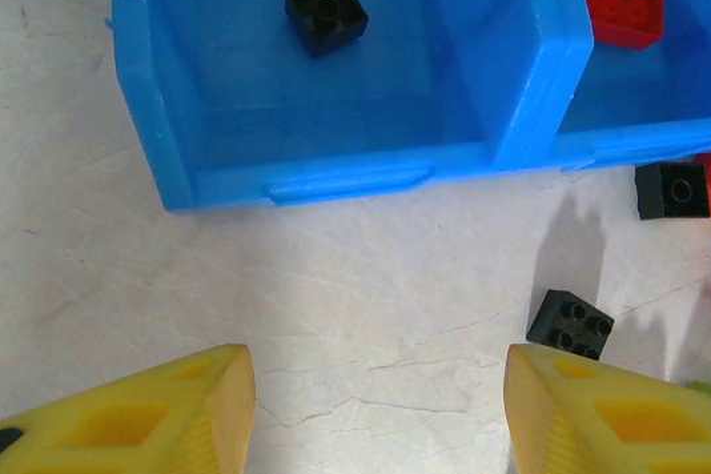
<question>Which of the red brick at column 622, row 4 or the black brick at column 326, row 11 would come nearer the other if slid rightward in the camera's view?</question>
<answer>The black brick.</answer>
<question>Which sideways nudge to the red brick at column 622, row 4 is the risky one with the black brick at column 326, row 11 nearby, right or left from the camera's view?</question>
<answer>Left.</answer>
